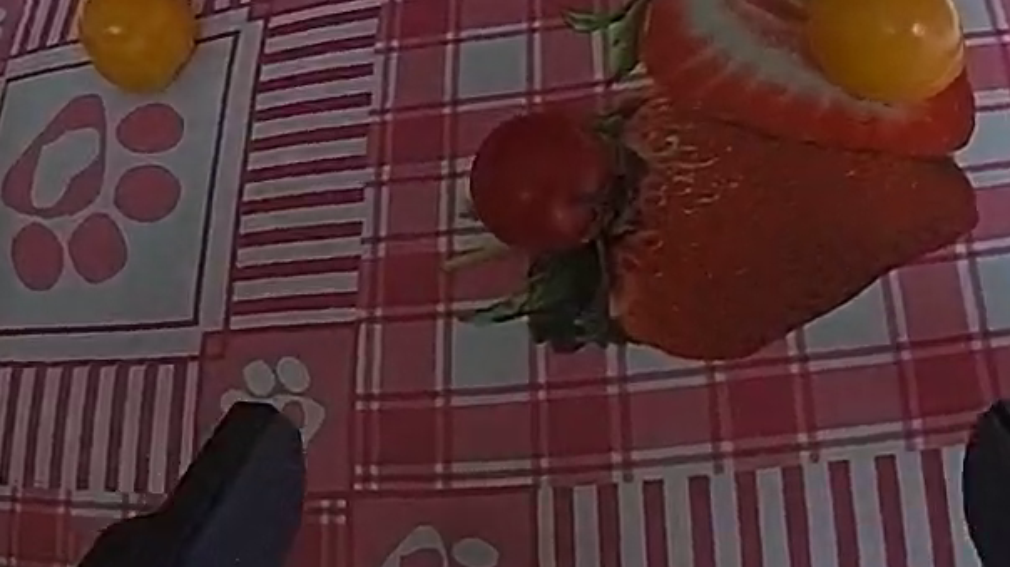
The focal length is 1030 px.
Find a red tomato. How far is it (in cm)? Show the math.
Pixel: (535, 178)
Edge pixels: (470, 198), (617, 167)
Apparent span = √((617 − 470)² + (198 − 167)²) = 150 px
Real span ≈ 2.3 cm
Distance from the camera = focal length × real span / apparent span = 1030 × 2.3 / 150 = 15.8 cm
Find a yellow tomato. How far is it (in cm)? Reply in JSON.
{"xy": [882, 15], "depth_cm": 14.7}
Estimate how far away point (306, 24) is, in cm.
19.0
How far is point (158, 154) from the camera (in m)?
0.183
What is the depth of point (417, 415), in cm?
15.0
